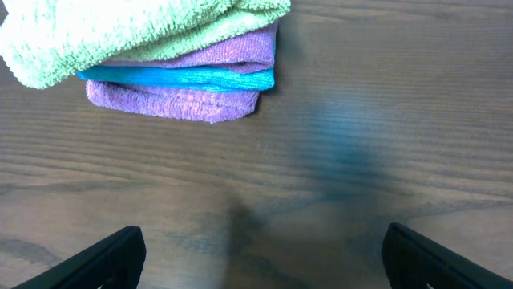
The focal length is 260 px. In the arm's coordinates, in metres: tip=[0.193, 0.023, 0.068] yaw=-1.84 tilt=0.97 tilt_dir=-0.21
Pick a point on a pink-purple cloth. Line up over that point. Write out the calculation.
Pink-purple cloth: pixel (243, 54)
Where the gripper would land: (266, 259)
Error right in the image ≈ -0.011 m
Error up in the image ≈ 0.116 m
Image right, in the arm's axes = (cos(yaw), sin(yaw)) = (cos(-1.84), sin(-1.84)) = (-0.266, -0.964)
Image up, in the arm's axes = (-sin(yaw), cos(yaw)) = (0.964, -0.266)
Move = error right * image right + error up * image up = -0.011 * (-0.266, -0.964) + 0.116 * (0.964, -0.266) = (0.115, -0.020) m
Target = tip + move = (0.193, 0.023) + (0.115, -0.020) = (0.308, 0.003) m
Distance to move = sqrt(0.115^2 + (-0.020)^2) = 0.117 m
Lined up already (within 0.02 m)? 0.117 >= 0.02, so no
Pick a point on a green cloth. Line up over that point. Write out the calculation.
Green cloth: pixel (62, 34)
Where the gripper would land: (266, 259)
Error right in the image ≈ -0.103 m
Error up in the image ≈ 0.100 m
Image right, in the arm's axes = (cos(yaw), sin(yaw)) = (cos(-1.84), sin(-1.84)) = (-0.266, -0.964)
Image up, in the arm's axes = (-sin(yaw), cos(yaw)) = (0.964, -0.266)
Move = error right * image right + error up * image up = -0.103 * (-0.266, -0.964) + 0.100 * (0.964, -0.266) = (0.124, 0.073) m
Target = tip + move = (0.193, 0.023) + (0.124, 0.073) = (0.317, 0.096) m
Distance to move = sqrt(0.124^2 + 0.073^2) = 0.144 m
Lined up already (within 0.02 m)? 0.144 >= 0.02, so no
